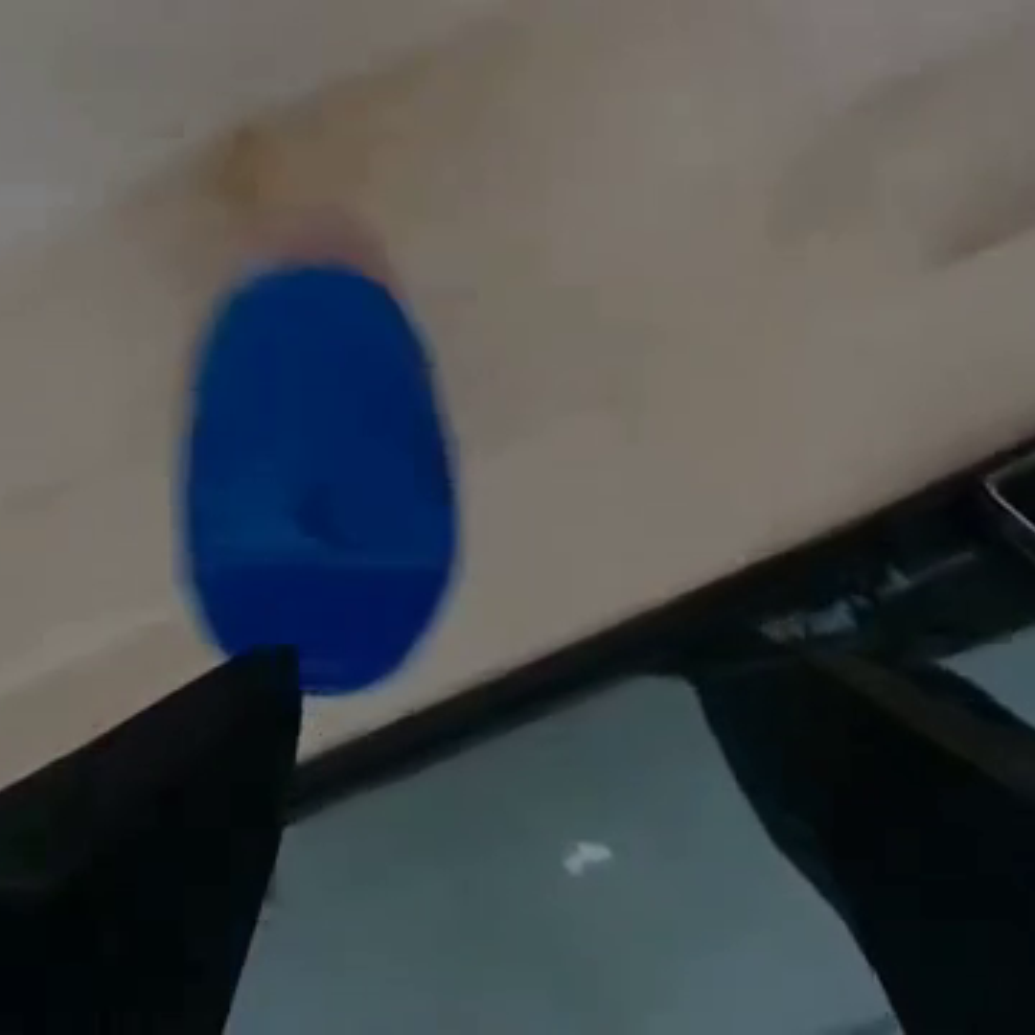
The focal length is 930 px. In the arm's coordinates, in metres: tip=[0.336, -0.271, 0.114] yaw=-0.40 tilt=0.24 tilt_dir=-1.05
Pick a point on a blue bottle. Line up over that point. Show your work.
Blue bottle: at (320, 475)
Where the gripper would land: (409, 362)
Offset right in the image ~ -0.024 m
Offset up in the image ~ 0.011 m (measured in the arm's xy plane; from this camera angle, the point appears below the landing spot)
Image right, in the arm's axes = (cos(yaw), sin(yaw)) = (cos(-0.40), sin(-0.40)) = (0.921, -0.389)
Image up, in the arm's axes = (-sin(yaw), cos(yaw)) = (0.389, 0.921)
Move = offset right * image right + offset up * image up = -0.024 * (0.921, -0.389) + 0.011 * (0.389, 0.921) = (-0.018, 0.019) m
Target = tip + move = (0.336, -0.271) + (-0.018, 0.019) = (0.318, -0.252) m
Distance to move = sqrt((-0.018)**2 + 0.019**2) = 0.026 m
Lined up to begin with (within 0.02 m)? 0.026 >= 0.02, so no
